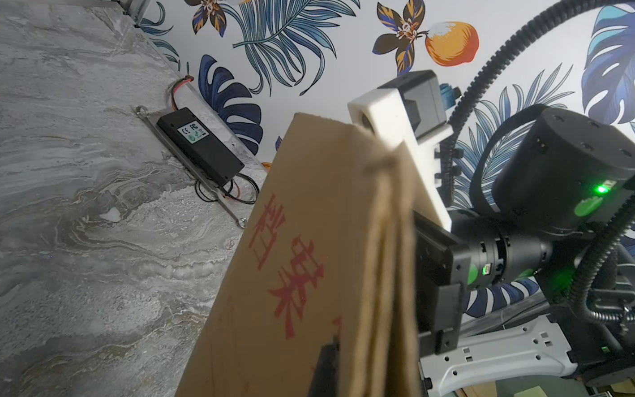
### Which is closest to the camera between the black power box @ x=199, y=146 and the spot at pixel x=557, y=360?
Pretty sure it's the spot at pixel x=557, y=360.

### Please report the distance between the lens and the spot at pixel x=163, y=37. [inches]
Looks like 27.2 inches.

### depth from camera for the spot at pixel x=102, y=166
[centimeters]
Close to 42.2 centimeters.

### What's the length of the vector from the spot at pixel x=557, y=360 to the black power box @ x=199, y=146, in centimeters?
I'd say 60.7 centimeters.

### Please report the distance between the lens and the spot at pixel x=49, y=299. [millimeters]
The depth is 319 millimeters.

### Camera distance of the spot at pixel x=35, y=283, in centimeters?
31.8 centimeters or so.

